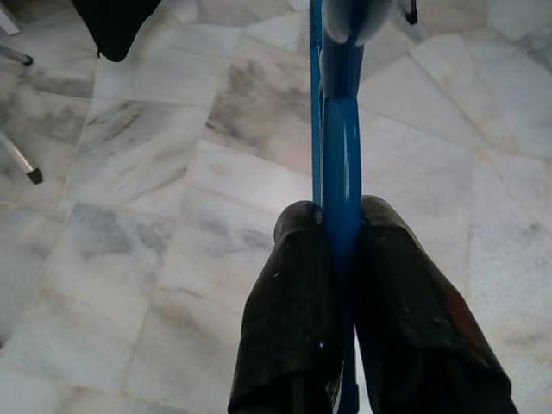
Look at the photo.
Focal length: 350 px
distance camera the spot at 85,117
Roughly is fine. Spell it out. ninety-three centimetres
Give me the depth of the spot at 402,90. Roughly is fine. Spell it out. eighty-six centimetres
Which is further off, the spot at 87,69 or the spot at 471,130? the spot at 87,69
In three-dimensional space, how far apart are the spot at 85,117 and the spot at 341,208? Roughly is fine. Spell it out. one hundred three centimetres
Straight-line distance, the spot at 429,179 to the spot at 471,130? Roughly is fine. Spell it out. seventeen centimetres
